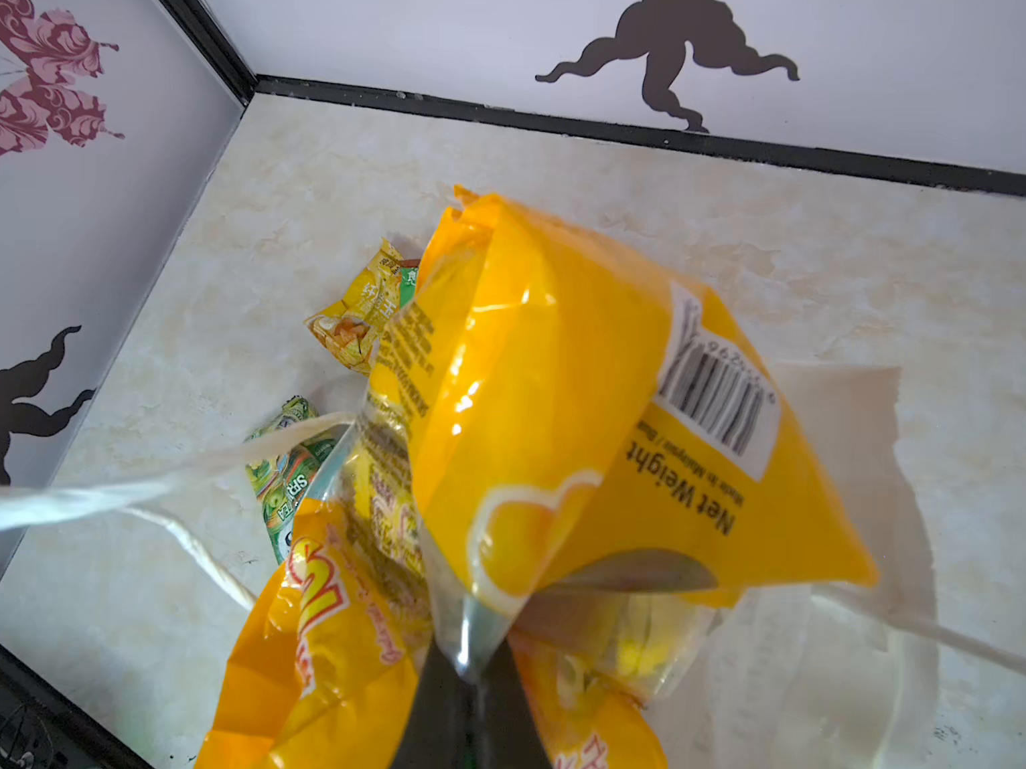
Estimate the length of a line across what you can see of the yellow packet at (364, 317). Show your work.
Real size ≈ 10.2 cm
Opposite edges: (331, 353), (402, 279)
Apparent size = √((402 − 331)² + (353 − 279)²) = 103 px
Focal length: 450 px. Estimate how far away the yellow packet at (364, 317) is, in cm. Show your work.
Depth = focal length × real size / apparent size = 450 × 10.2 / 103 = 44.6 cm
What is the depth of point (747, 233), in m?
0.437
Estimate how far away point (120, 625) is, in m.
0.464
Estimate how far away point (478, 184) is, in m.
0.523
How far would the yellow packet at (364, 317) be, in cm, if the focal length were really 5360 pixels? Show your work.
Depth = focal length × real size / apparent size = 5360 × 10.2 / 103 = 530.8 cm
